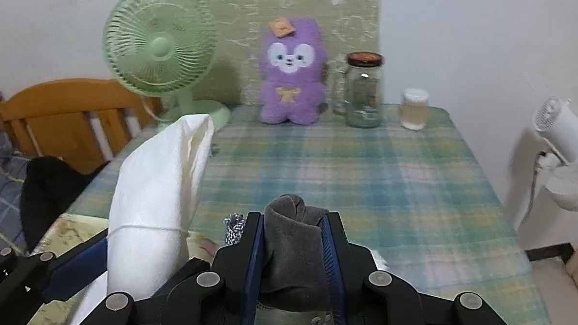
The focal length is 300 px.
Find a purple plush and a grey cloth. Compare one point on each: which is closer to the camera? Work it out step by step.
Purple plush: pixel (293, 91), depth ≈ 58.8 cm
Grey cloth: pixel (293, 274), depth ≈ 11.1 cm
Comparison: 11.1 < 58.8
Closer: grey cloth
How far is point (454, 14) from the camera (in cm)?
55.3
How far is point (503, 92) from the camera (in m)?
0.620
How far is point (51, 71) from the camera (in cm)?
73.3
